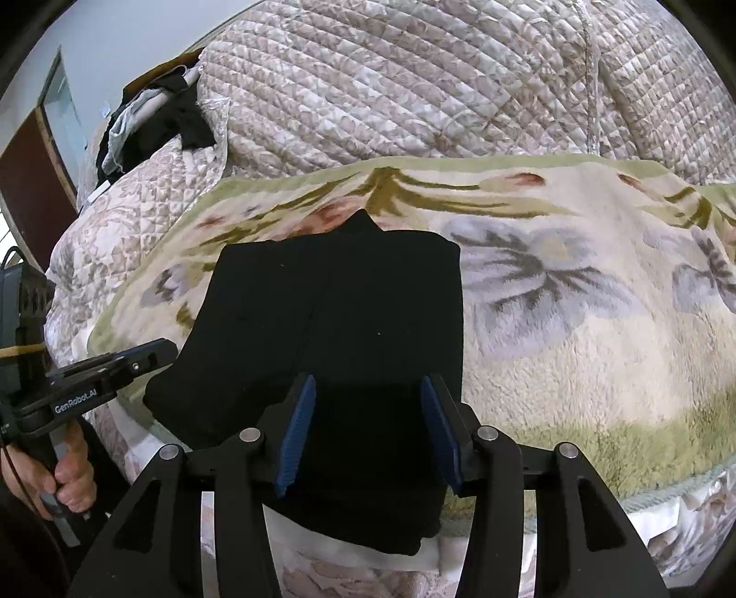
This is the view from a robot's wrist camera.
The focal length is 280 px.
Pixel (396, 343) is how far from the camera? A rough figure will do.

0.15 meters.

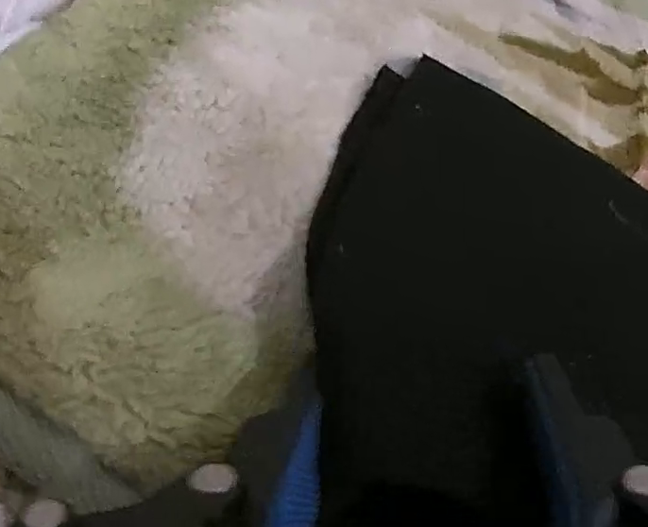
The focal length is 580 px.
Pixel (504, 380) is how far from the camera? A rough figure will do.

0.13 meters.

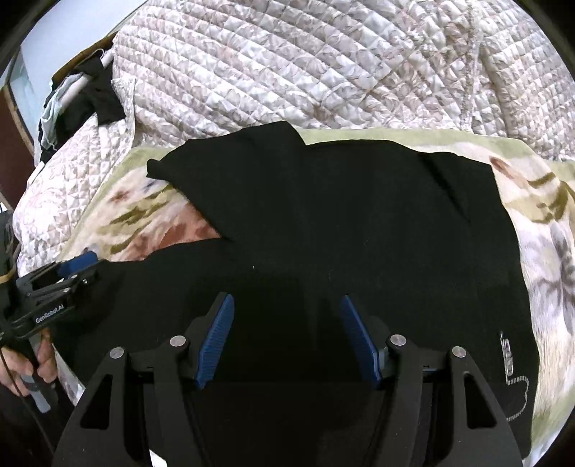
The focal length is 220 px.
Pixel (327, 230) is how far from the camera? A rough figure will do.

0.20 meters.

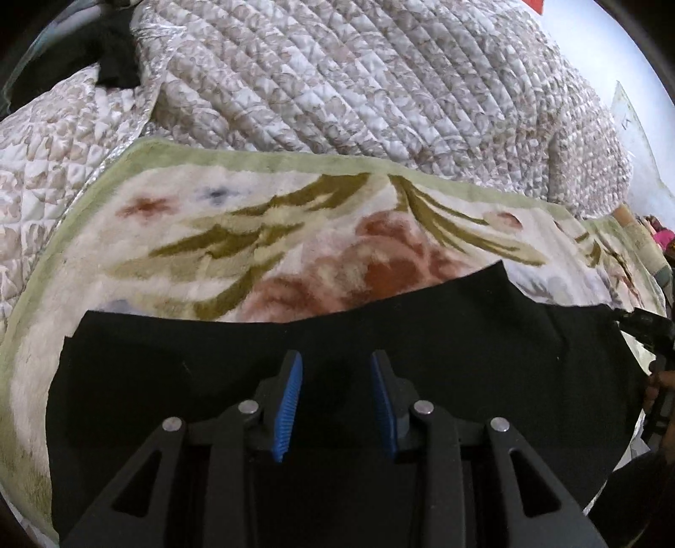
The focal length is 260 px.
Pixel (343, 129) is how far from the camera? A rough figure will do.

0.35 meters.

